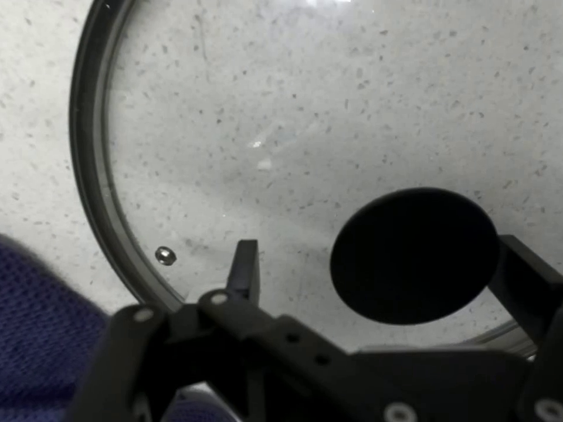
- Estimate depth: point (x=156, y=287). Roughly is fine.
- 23 cm.
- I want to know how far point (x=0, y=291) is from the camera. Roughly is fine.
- I'd say 21 cm.
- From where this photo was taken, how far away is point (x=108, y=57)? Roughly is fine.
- That's 18 cm.
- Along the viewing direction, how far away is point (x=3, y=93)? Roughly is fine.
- The camera is 19 cm from point (x=3, y=93).
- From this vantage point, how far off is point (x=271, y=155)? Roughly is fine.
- Maybe 20 cm.
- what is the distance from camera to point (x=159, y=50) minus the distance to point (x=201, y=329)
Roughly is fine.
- It's 7 cm deeper.
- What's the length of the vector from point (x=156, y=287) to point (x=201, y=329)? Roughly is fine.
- They're about 12 cm apart.
